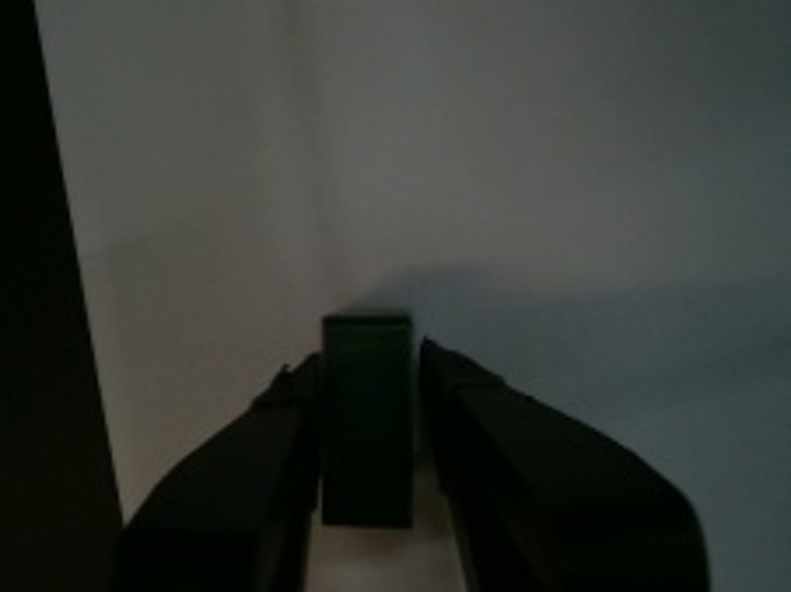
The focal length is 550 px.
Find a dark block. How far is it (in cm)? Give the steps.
Position in the image: (362, 418)
Opposite edges: (323, 420), (411, 420)
Size in the image = 411 − 323 = 88 px
Real size ≈ 2.0 cm
Depth = focal length × real size ÷ size in the image = 550 × 2.0 ÷ 88 = 12.5 cm
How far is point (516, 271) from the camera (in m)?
0.152
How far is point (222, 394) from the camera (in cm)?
16.3
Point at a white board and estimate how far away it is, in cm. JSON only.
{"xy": [425, 110], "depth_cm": 15.4}
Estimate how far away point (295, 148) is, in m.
0.159
